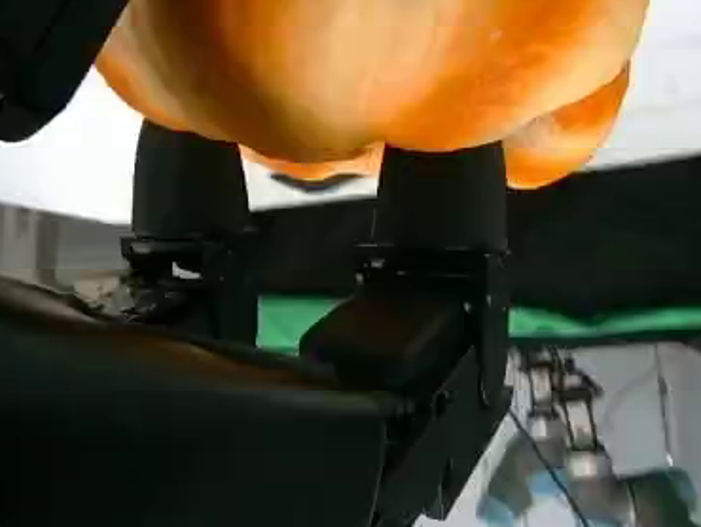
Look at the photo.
I want to know how far the spot at (679,254) is from the camera. Answer in centimetres. Leave out the unit.
=> 79.0
Which one is farther, camera-wise: the spot at (667,23) or the spot at (675,118)?
=> spot at (675,118)
depth from camera for the spot at (690,499)
Answer in centimetres. Leave out the unit.
=> 126.1
